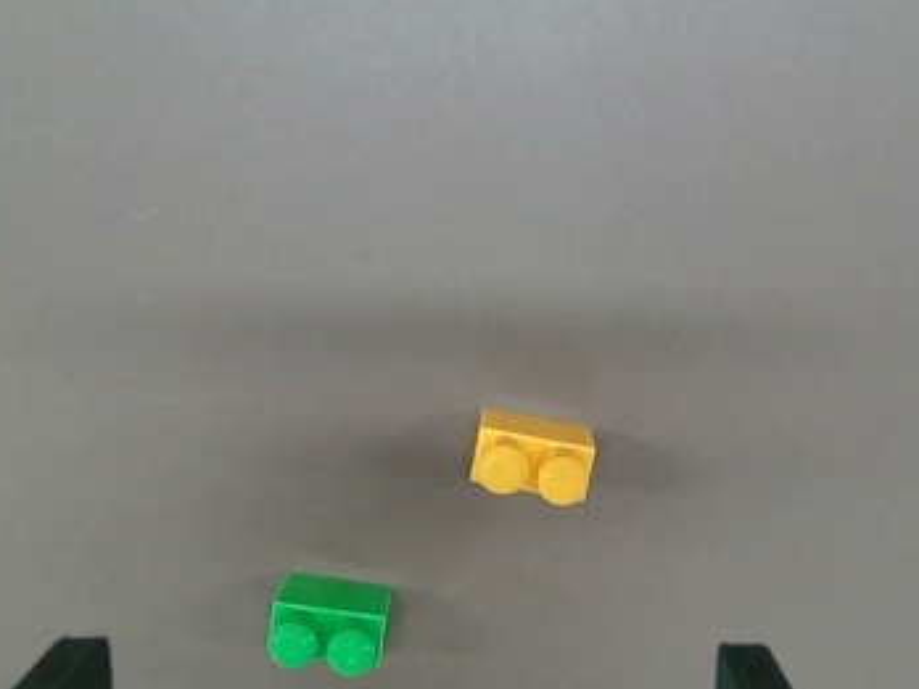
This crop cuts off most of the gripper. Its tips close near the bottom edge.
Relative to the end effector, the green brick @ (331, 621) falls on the left.
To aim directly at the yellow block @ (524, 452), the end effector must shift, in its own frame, down.
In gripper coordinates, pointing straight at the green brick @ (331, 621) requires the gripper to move down.
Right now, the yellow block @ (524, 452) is 37.7 cm from the gripper tips.
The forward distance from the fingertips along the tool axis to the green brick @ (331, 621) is 37.8 cm.
